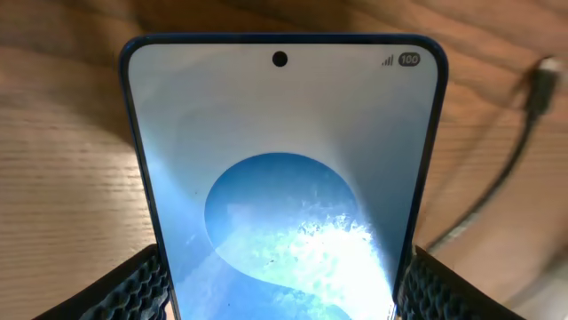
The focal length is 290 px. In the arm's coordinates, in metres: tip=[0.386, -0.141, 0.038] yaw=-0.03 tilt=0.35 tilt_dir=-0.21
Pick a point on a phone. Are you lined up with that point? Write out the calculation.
Phone: at (284, 169)
Spot straight below the gripper: (283, 262)
Gap right in the image ≈ -0.001 m
Gap up in the image ≈ 0.039 m
Image right, in the arm's axes = (cos(yaw), sin(yaw)) = (cos(-0.03), sin(-0.03)) = (1.000, -0.030)
Image up, in the arm's axes = (-sin(yaw), cos(yaw)) = (0.030, 1.000)
Move = gap right × image right + gap up × image up = -0.001 × (1.000, -0.030) + 0.039 × (0.030, 1.000) = (0.000, 0.039) m
Goal = tip + move = (0.386, -0.141) + (0.000, 0.039) = (0.386, -0.102) m
Distance to move = √(0.000² + 0.039²) = 0.039 m
Lined up (within 0.02 m)? 0.039 ≥ 0.02, so no
